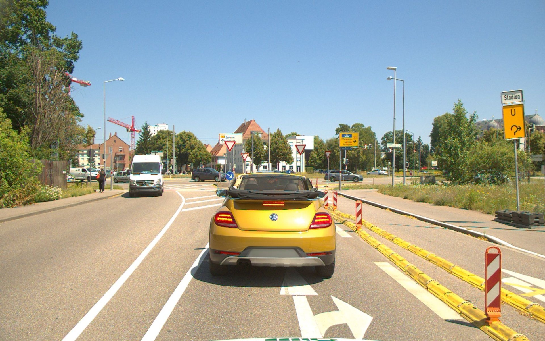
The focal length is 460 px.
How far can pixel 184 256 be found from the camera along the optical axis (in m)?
8.25

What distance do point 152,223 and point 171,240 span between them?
370 cm

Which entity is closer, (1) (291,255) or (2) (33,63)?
(1) (291,255)

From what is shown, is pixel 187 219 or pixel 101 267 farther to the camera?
pixel 187 219

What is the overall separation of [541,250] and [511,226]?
124 inches

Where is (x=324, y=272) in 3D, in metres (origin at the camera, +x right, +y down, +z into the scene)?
(0.64, 1.34, 6.18)

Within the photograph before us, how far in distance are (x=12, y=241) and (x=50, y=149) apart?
54.4 ft

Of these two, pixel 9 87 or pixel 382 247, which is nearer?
pixel 382 247

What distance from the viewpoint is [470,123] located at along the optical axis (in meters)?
34.8

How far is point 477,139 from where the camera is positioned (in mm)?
35251

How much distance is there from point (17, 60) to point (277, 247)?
27.2 m

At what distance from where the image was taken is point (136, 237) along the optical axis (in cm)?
1073

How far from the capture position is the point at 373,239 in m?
9.85

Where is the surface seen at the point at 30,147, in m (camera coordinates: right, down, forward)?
(-13.48, -1.05, 25.10)

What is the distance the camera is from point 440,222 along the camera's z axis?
528 inches

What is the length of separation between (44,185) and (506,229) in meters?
22.6

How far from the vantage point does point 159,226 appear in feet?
41.4

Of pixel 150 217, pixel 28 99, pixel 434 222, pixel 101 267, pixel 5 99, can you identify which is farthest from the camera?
pixel 28 99

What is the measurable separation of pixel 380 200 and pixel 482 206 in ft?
21.4

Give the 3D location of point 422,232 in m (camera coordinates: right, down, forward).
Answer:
(3.70, 1.56, 11.64)

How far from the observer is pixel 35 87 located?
32825 mm

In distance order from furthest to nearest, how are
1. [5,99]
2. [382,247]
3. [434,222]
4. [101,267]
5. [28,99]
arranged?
1. [28,99]
2. [5,99]
3. [434,222]
4. [382,247]
5. [101,267]

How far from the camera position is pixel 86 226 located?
13.1 m
